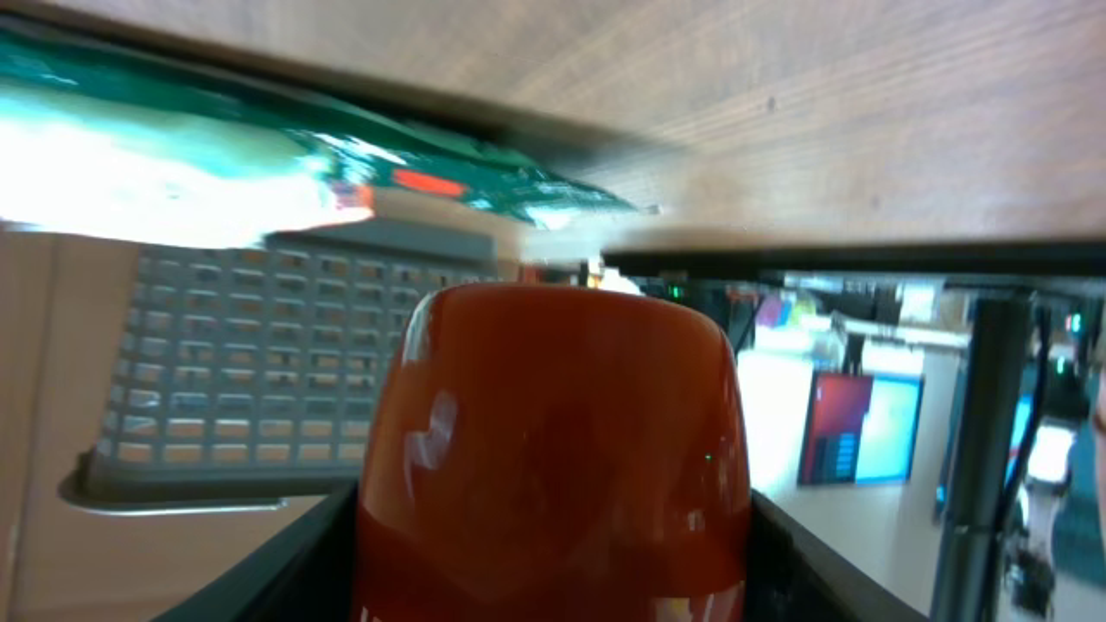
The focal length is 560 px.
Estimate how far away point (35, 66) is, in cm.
14.6
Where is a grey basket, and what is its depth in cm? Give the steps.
Position in the image: (260, 344)
Endpoints: (276, 249), (279, 503)
Size in pixels = sqrt((279 - 276)**2 + (503 - 249)**2) = 254 px
Actual size ~ 23.3 cm
Distance = focal length * actual size / size in pixels = 560 * 23.3 / 254 = 51.4 cm
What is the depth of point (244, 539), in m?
0.855
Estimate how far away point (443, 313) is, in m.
0.081
